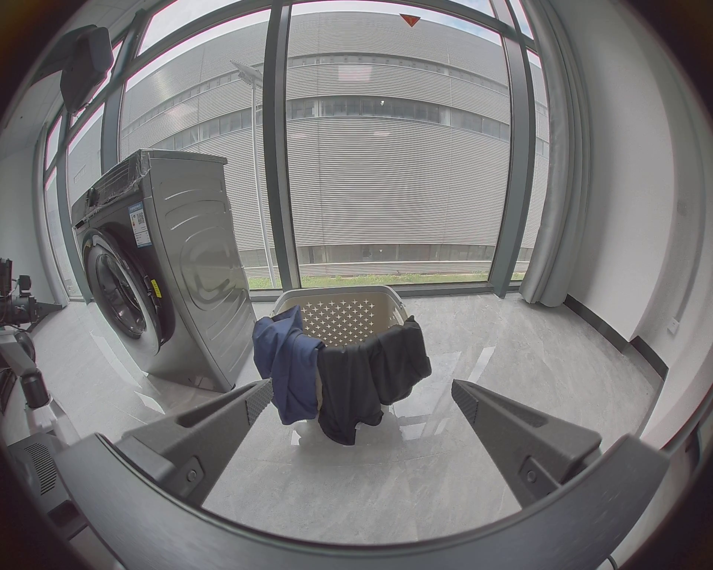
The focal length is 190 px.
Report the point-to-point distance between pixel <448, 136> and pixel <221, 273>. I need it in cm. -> 136.0
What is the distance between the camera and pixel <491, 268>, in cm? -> 130.5
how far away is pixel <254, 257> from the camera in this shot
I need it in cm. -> 115.4
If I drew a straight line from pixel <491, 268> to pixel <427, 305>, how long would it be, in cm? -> 65.6
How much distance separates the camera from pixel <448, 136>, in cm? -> 90.6
